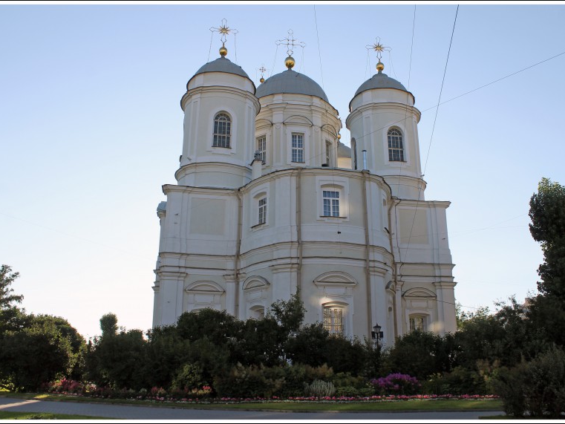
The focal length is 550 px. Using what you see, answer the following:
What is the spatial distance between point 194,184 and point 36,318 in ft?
40.7

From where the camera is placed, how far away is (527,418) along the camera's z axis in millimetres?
11565

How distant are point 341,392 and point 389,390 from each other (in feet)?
5.67

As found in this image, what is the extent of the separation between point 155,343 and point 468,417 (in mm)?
11750

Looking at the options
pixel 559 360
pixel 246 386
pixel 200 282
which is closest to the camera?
pixel 559 360

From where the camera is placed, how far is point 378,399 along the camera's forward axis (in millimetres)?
17283

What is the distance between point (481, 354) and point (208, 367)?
10.2 metres

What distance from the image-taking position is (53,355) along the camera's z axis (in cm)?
2450

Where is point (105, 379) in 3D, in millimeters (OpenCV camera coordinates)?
(-6777, 6380, 20946)

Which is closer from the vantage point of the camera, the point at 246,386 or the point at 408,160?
the point at 246,386

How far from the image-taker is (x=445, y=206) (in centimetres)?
3580

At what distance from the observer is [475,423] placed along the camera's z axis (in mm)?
10696

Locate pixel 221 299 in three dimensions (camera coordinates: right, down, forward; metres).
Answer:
(-3.55, 5.11, 31.91)

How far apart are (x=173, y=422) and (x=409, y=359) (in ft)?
40.3

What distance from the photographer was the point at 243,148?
116 ft

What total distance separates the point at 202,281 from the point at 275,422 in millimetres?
20679

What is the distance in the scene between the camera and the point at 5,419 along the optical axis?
12.3 m

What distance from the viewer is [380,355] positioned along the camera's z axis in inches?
913

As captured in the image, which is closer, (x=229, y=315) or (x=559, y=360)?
(x=559, y=360)

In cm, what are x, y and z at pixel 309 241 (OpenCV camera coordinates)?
(138, 153, 2819)

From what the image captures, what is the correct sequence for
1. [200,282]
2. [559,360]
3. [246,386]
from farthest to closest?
1. [200,282]
2. [246,386]
3. [559,360]

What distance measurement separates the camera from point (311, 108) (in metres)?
40.5

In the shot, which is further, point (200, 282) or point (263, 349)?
point (200, 282)
